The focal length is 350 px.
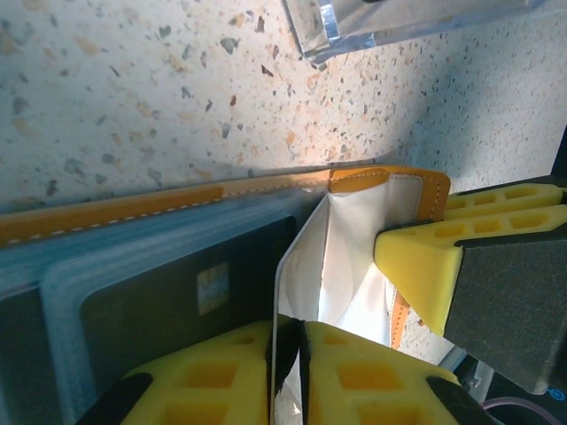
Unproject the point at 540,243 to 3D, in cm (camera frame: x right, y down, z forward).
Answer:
(7.2, 0.9, 9.5)

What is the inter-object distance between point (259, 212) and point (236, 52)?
0.126 feet

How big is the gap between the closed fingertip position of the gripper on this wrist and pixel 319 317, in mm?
31

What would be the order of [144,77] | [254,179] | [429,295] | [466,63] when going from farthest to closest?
1. [466,63]
2. [429,295]
3. [254,179]
4. [144,77]

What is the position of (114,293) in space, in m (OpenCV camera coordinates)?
(-0.033, 0.016, 0.067)

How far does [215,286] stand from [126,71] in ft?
0.168

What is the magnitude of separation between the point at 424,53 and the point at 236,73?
91 mm

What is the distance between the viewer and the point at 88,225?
0.210 ft

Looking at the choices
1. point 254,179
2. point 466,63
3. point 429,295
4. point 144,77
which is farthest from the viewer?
point 466,63

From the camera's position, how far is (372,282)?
0.146 meters

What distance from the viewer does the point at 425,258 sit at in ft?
0.384

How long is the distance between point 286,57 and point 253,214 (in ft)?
0.133

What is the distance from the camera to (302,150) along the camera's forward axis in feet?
0.329

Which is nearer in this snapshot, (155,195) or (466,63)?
(155,195)

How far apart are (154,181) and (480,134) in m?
0.201

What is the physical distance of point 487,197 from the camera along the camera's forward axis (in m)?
0.141

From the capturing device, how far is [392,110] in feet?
0.420

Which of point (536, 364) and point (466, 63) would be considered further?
point (466, 63)

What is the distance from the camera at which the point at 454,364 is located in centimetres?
35.3

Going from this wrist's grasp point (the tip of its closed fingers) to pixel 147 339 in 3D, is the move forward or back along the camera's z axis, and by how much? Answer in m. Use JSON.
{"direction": "back", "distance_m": 0.019}

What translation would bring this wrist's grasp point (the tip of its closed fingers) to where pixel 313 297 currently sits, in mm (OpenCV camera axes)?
(9, -6, 21)

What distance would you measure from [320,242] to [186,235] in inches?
1.96

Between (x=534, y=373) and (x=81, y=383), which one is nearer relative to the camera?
(x=81, y=383)

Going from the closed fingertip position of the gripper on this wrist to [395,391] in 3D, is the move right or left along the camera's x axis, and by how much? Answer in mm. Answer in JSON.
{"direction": "right", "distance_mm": 18}

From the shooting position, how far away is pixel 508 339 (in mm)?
108

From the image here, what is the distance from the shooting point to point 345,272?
12.9cm

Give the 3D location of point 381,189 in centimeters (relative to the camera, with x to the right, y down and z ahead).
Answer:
(3.7, -0.9, 12.9)
